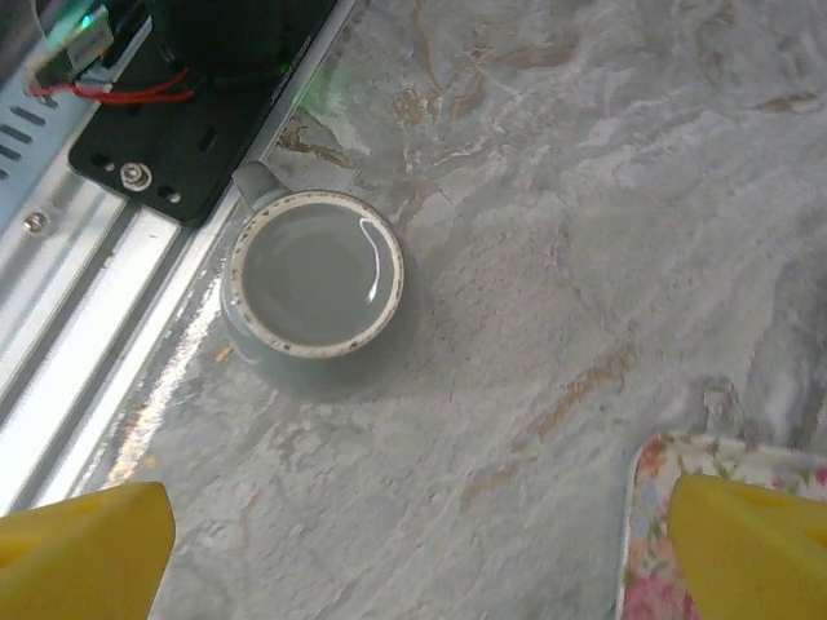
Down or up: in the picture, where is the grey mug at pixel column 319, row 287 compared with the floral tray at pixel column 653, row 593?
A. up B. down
A
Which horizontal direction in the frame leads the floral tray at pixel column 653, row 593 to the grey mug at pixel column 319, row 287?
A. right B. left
B
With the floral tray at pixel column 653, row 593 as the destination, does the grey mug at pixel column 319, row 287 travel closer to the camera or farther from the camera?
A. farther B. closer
A
